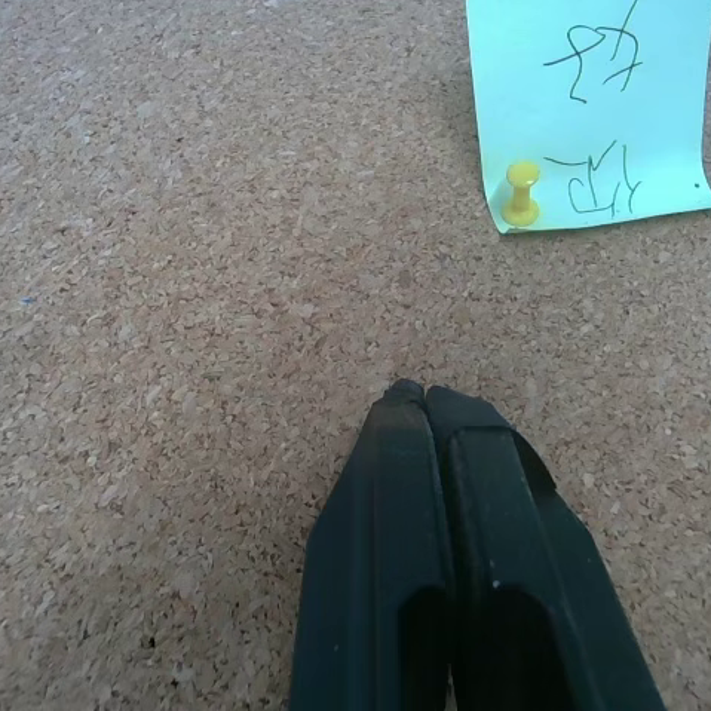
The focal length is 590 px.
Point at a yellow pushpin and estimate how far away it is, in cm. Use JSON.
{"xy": [520, 213], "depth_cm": 12.6}
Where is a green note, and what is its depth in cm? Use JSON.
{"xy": [590, 86], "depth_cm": 12.7}
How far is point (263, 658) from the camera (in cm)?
8.7
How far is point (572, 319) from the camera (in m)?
0.12
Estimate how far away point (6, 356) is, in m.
0.11
